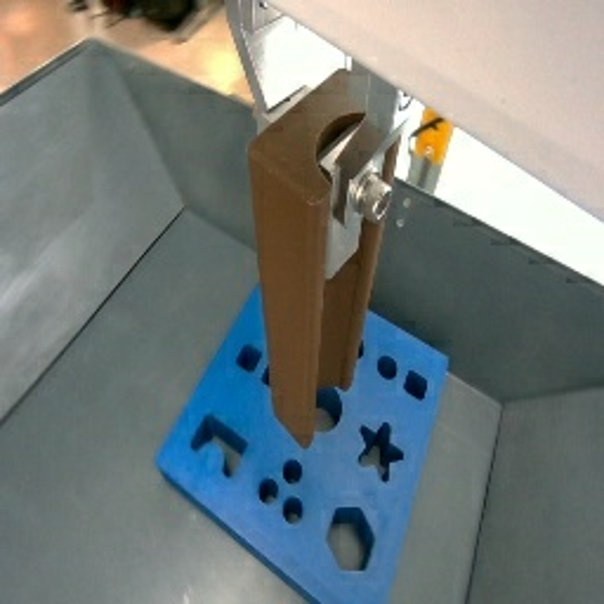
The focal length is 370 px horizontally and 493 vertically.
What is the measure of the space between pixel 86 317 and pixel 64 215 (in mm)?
100

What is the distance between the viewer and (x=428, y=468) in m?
0.41

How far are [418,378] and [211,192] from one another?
34.1 cm

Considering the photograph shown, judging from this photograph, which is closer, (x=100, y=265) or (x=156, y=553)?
(x=156, y=553)

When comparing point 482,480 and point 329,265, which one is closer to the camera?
point 329,265

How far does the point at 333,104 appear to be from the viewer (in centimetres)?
12.3

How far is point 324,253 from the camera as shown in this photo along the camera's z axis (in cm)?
12.5

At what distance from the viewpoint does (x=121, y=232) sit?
0.51m

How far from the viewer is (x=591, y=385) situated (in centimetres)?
37.6

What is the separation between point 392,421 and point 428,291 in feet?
0.43

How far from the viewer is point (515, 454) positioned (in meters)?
0.39

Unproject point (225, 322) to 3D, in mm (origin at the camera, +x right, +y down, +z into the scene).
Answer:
(-92, 20, 485)

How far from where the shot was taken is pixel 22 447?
40.4 centimetres

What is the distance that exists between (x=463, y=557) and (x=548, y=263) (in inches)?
9.25

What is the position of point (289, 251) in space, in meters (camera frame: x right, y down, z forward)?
(-0.002, -0.013, 0.128)

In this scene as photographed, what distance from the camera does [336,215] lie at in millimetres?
123

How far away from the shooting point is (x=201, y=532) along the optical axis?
0.37 m

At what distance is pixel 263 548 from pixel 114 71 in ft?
1.63

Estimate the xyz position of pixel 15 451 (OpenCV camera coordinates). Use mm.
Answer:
(-308, 124, 401)

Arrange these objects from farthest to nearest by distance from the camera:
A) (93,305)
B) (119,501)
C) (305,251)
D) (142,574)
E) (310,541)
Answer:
(93,305)
(119,501)
(142,574)
(310,541)
(305,251)

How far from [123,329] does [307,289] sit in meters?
0.41

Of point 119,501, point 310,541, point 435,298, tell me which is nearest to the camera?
point 310,541

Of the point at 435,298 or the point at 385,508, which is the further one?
the point at 435,298
